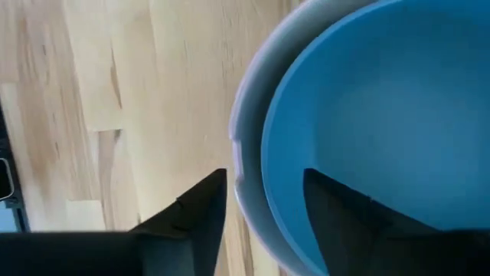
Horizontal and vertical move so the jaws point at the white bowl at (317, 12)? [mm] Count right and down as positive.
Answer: [26, -71]
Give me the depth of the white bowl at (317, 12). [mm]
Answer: 123
